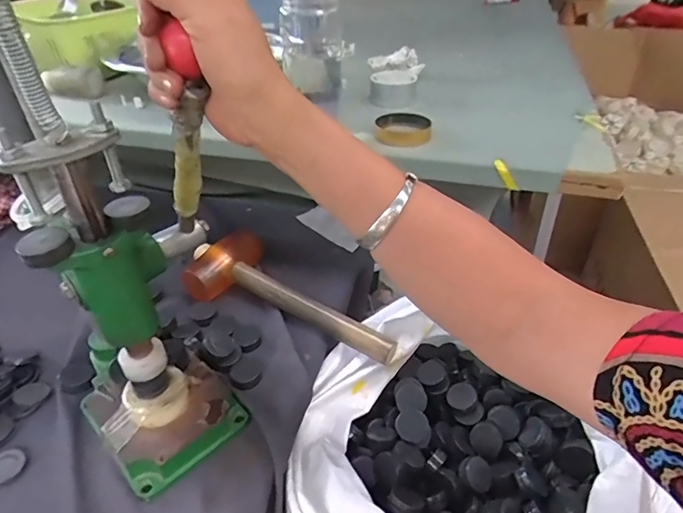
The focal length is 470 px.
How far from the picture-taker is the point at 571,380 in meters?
0.286

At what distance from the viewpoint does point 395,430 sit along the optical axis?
508 millimetres

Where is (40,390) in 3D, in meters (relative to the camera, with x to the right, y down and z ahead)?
(-0.320, 0.142, 0.502)

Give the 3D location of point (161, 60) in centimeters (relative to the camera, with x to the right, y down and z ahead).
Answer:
(-10.7, -11.7, 28.1)

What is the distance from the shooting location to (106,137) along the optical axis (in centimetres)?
32.2

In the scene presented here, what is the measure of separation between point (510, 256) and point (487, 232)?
22 millimetres

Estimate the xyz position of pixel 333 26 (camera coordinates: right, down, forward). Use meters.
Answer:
(-0.009, -0.260, 0.534)

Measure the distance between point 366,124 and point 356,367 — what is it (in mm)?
297

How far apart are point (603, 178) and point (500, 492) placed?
1.133 ft

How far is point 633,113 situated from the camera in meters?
1.533

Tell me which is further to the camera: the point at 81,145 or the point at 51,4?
the point at 51,4

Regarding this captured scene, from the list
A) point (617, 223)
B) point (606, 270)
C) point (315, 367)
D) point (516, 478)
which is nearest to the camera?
point (516, 478)

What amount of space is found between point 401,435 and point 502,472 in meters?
0.107

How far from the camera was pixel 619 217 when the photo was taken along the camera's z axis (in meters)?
1.026

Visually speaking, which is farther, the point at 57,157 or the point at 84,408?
the point at 84,408

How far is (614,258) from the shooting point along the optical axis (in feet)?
3.775

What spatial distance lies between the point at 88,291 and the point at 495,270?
303 mm

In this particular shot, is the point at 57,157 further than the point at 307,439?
No

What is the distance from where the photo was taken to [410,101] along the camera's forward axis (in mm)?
696

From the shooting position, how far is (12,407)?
0.488m

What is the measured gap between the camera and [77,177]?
1.045 ft

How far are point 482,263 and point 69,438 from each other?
16.88 inches

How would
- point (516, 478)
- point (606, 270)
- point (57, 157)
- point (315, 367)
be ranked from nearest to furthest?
point (57, 157) < point (516, 478) < point (315, 367) < point (606, 270)
